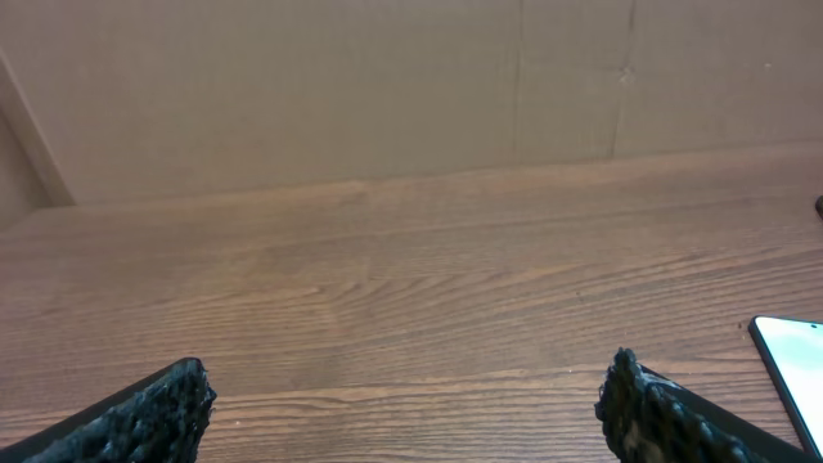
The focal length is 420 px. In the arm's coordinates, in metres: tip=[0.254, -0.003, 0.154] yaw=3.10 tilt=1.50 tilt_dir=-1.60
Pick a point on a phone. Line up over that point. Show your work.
Phone: pixel (787, 338)
Where the gripper would land: below the image
Offset right in the image ≈ 0.254 m
Offset up in the image ≈ 0.149 m
Image right, in the arm's axes = (cos(yaw), sin(yaw)) = (cos(3.10), sin(3.10)) = (-0.999, 0.042)
Image up, in the arm's axes = (-sin(yaw), cos(yaw)) = (-0.042, -0.999)
Move = offset right × image right + offset up × image up = 0.254 × (-0.999, 0.042) + 0.149 × (-0.042, -0.999) = (-0.260, -0.138) m
Goal = tip + move = (0.254, -0.003) + (-0.260, -0.138) = (-0.006, -0.141) m
Length of the move = √((-0.260)² + (-0.138)²) = 0.294 m
Lined up to begin with (within 0.02 m)? 0.294 ≥ 0.02, so no
